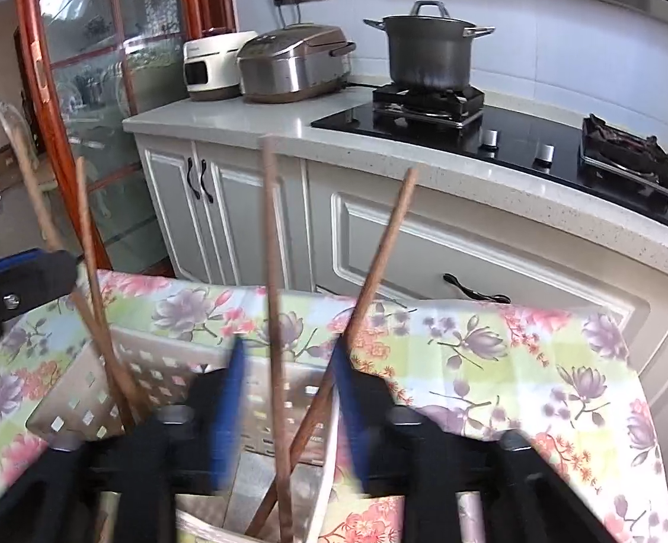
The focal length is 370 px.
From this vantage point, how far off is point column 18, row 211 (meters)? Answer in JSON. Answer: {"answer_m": 2.531}
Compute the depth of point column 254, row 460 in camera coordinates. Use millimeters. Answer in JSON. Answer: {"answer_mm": 240}
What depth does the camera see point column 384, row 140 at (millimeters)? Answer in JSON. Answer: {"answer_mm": 611}
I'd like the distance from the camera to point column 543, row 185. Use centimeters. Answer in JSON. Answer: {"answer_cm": 46.3}
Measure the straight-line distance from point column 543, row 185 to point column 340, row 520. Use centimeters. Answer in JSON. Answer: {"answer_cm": 48.7}
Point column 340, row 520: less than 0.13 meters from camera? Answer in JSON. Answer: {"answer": false}
